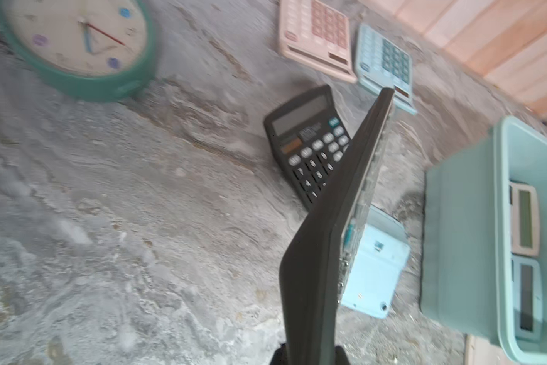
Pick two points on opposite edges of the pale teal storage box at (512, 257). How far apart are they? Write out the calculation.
Physical span ≈ 27.6 cm
Edges: (509, 357), (518, 120)
Apparent span = √((518 − 509)² + (357 − 120)²) = 237 px
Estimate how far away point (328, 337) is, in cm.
7.1
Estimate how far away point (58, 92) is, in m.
0.265
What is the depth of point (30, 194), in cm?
24.5
